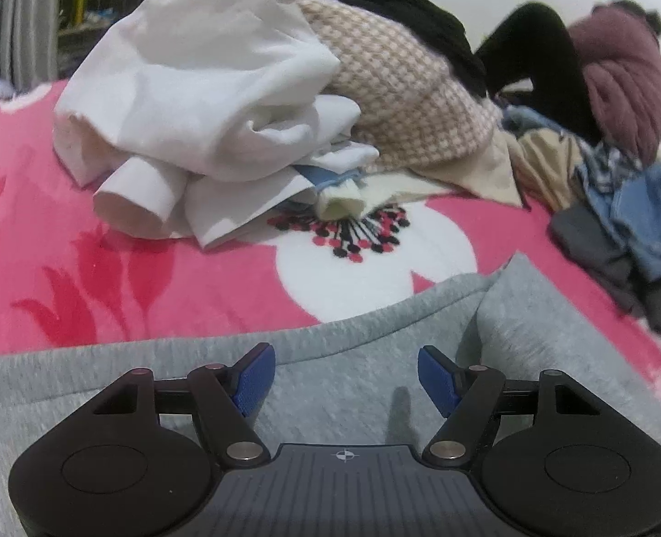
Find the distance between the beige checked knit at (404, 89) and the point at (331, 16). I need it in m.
approximately 0.094 meters
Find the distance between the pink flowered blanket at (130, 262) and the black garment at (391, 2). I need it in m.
approximately 0.340 meters
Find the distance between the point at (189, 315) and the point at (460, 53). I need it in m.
approximately 0.341 meters
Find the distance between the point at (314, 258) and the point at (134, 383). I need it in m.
approximately 0.163 meters
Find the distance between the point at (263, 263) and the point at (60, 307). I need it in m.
approximately 0.137 meters
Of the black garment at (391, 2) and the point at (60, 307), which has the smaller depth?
the point at (60, 307)
